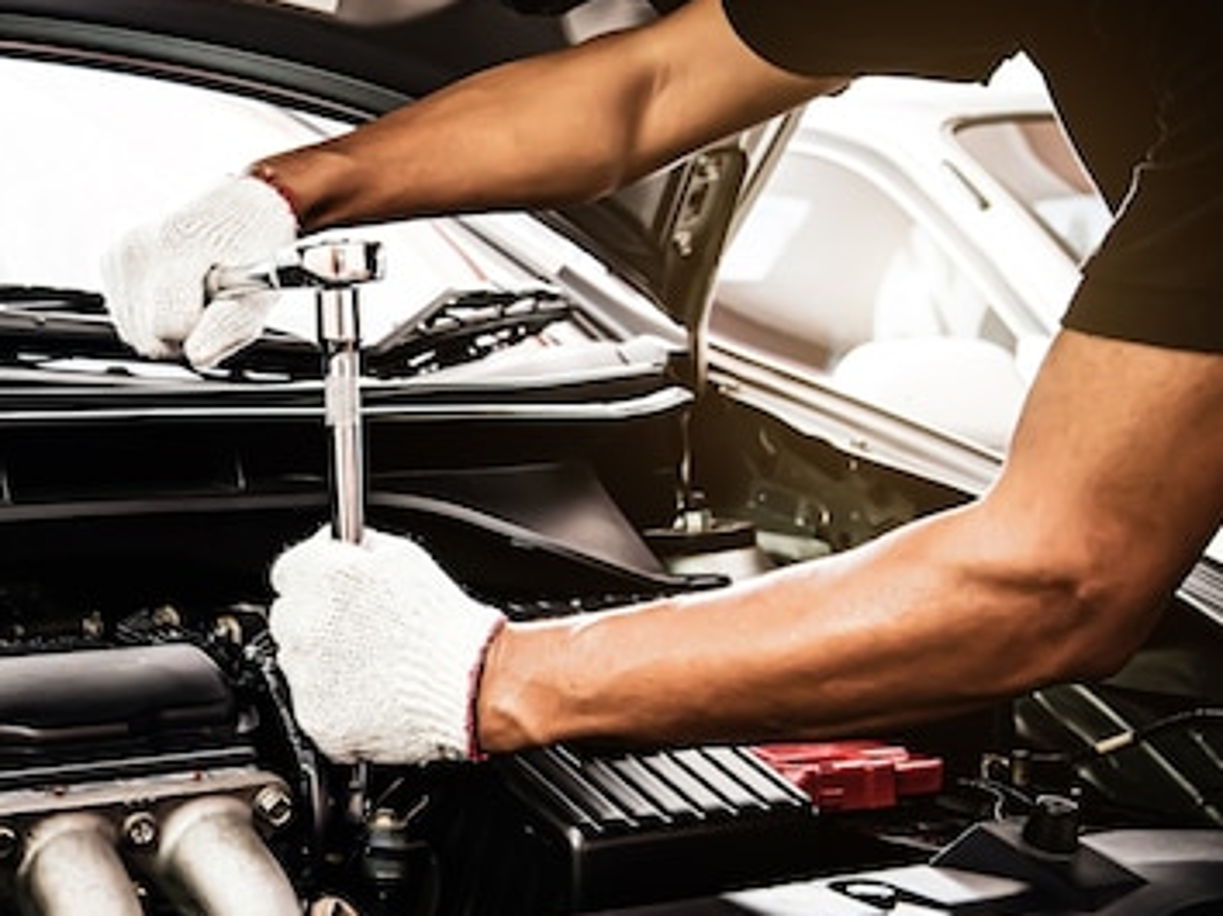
The breadth of the white work glove near column 378, row 648 is about 0.10 m.
Measured from the camera, the socket wrench is 1.49 m away.
